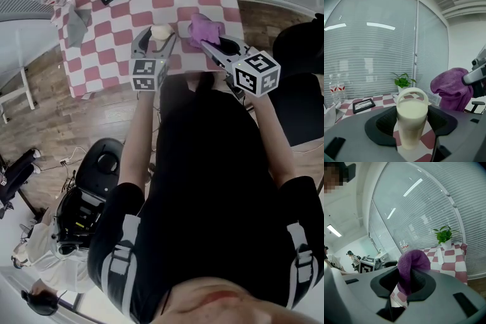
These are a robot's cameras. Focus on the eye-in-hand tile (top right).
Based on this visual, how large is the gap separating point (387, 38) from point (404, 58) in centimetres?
27.8

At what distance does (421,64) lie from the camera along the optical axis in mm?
686

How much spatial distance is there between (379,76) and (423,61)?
0.594m

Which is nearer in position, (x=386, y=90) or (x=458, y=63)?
(x=386, y=90)

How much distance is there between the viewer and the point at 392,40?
46.5 centimetres

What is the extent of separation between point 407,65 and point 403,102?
22.23 inches

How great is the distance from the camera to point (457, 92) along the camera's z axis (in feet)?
0.274

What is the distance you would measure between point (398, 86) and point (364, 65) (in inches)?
14.18

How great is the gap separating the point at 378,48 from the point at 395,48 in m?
0.167

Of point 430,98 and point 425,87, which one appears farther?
point 430,98

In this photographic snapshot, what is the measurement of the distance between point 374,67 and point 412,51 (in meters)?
0.450

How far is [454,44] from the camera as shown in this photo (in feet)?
2.835

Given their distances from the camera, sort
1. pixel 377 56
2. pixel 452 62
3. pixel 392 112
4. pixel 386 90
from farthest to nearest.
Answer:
pixel 452 62 → pixel 386 90 → pixel 377 56 → pixel 392 112

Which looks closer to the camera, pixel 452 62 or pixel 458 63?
pixel 458 63

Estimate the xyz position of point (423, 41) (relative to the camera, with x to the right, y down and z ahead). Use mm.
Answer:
(251, -561, 628)

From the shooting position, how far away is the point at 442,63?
0.938m

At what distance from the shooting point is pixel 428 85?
835 mm

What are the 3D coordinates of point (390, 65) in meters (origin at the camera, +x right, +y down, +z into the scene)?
(-0.145, -0.156, 0.521)

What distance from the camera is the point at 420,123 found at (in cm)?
6.9

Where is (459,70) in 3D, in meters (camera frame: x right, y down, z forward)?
(0.134, -0.025, 0.093)

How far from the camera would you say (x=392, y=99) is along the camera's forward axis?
1.414 ft

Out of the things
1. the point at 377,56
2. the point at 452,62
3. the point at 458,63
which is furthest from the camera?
the point at 452,62

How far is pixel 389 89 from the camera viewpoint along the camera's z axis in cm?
56.5
